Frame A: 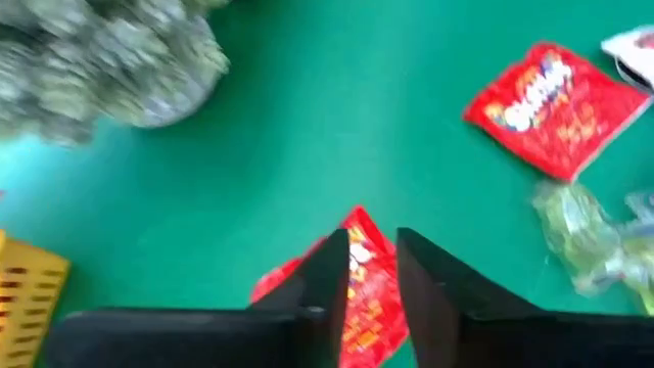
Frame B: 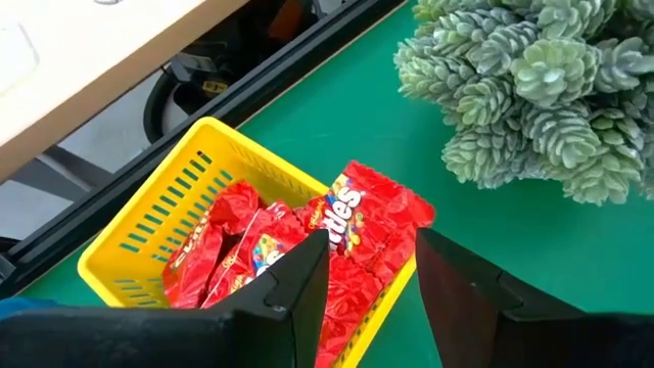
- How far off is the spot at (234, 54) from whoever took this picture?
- approx. 76.0 cm
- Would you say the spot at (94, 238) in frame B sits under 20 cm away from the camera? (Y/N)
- N
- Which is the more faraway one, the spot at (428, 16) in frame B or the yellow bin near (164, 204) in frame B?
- the yellow bin near (164, 204) in frame B
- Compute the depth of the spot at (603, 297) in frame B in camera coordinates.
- approx. 18.5 cm
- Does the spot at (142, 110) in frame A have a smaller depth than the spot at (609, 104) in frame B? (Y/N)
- N
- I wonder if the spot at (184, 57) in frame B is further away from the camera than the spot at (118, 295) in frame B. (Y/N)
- Y
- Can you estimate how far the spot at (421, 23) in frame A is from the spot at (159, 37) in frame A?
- approx. 17.9 cm
